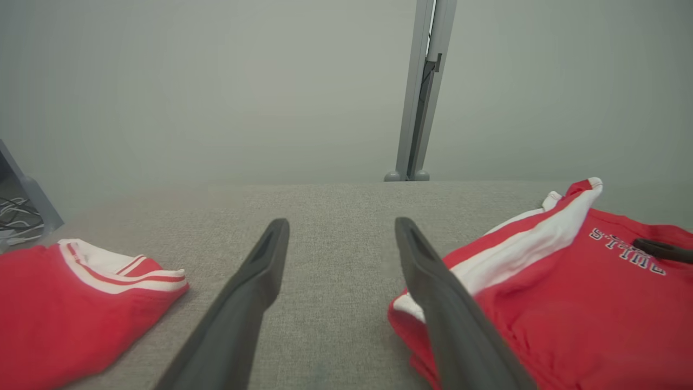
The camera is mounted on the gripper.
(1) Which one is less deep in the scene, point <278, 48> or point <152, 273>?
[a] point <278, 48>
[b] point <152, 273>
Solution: [b] point <152, 273>
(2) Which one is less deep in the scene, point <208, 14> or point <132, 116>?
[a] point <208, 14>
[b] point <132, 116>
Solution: [a] point <208, 14>
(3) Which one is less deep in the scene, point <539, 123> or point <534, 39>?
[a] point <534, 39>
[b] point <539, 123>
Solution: [a] point <534, 39>
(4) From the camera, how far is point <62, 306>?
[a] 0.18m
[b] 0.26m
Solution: [a] 0.18m
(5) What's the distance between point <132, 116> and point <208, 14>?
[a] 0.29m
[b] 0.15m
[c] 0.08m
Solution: [a] 0.29m
